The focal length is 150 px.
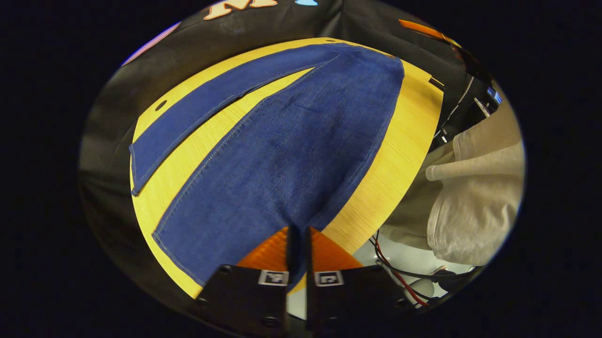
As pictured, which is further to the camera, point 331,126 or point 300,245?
point 331,126

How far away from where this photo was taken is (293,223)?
0.490 feet

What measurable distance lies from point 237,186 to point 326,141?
0.416 feet

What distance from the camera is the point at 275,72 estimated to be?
264 mm

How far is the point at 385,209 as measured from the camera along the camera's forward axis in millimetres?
154

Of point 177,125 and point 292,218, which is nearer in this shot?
point 292,218

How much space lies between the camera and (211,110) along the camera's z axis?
225mm

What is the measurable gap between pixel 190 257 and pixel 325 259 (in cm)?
17.8

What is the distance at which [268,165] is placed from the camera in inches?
6.86

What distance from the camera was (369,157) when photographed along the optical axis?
178mm

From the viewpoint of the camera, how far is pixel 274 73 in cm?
26.2

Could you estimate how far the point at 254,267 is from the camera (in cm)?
7.6

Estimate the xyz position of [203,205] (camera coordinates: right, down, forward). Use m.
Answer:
(-0.121, 0.048, 0.156)

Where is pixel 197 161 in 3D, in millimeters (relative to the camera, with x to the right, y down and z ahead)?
(-153, -17, 186)

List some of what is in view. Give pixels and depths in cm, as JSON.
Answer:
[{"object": "yellow worktop", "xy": [400, 145], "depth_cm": 18.5}, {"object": "jeans", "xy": [287, 141], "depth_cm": 18.7}]

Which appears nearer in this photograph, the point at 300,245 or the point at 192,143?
the point at 300,245

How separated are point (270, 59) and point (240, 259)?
500mm

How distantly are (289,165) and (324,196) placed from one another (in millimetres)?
56
